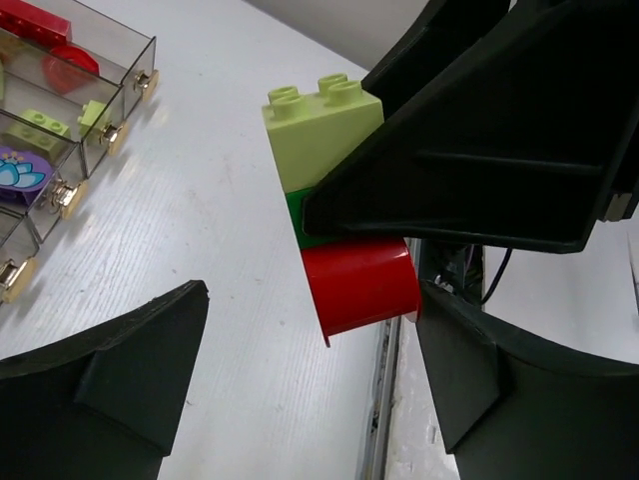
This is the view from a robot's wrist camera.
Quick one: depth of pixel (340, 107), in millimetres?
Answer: 107mm or so.
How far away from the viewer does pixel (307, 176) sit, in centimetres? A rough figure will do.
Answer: It's 11cm away.
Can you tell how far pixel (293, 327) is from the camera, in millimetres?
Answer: Looks like 427mm.
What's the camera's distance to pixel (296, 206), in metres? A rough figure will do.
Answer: Close to 0.12m.
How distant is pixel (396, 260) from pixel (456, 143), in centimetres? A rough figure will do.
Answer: I get 4cm.
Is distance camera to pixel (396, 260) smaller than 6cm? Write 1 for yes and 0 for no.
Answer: 0
